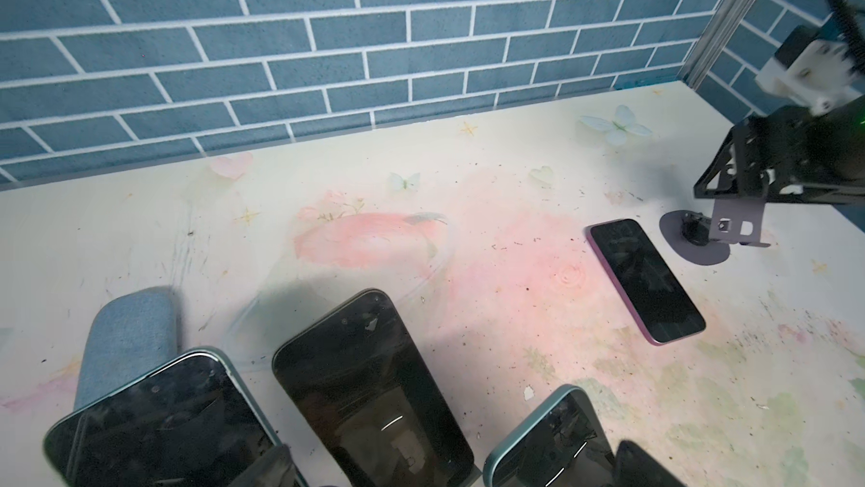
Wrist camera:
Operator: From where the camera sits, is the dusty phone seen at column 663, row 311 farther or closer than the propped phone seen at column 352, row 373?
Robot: farther
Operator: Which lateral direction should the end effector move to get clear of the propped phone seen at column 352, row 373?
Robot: right
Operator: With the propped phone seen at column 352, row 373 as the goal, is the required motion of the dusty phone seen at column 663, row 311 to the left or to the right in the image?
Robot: left
